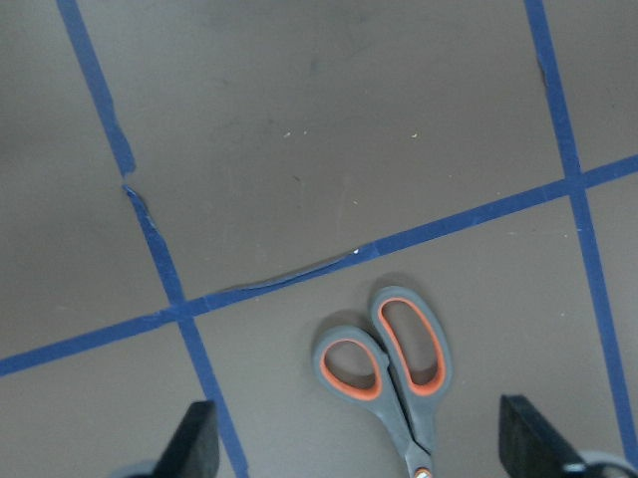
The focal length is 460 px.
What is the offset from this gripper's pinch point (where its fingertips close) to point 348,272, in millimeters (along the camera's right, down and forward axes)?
(4, -39, 109)

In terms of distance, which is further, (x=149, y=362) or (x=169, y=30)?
(x=149, y=362)

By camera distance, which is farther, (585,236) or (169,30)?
(585,236)

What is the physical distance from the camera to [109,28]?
24.4 centimetres

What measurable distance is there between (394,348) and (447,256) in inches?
2.44

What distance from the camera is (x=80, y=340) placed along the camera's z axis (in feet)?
0.883

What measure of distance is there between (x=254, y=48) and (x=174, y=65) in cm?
4.4

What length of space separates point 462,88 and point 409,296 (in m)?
0.121

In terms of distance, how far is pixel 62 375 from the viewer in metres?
0.272

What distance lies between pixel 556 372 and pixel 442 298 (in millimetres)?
88

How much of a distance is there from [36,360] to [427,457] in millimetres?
241

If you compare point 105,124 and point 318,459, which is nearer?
point 105,124

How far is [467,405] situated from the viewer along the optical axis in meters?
0.286

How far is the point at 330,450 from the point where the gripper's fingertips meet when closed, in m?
0.146

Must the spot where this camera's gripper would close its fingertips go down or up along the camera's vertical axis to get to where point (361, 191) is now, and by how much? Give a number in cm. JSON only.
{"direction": "up", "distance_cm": 8.5}

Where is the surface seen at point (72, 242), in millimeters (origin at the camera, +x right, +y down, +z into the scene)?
(-139, 1, 260)

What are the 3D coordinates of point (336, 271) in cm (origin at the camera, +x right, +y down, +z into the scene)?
(0.9, 1.8, 26.9)

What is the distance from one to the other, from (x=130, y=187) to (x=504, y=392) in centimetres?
25.4

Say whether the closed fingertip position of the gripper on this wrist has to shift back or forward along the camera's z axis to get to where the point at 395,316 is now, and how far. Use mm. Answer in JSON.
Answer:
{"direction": "forward", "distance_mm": 114}

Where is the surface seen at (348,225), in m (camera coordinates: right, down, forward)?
(0.016, -0.009, 0.265)

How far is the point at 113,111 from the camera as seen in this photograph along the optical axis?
0.821ft

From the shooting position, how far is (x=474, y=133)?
0.853ft

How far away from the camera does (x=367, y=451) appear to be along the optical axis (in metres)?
0.288

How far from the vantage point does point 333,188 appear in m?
0.262

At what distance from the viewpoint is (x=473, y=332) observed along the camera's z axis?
27.8cm
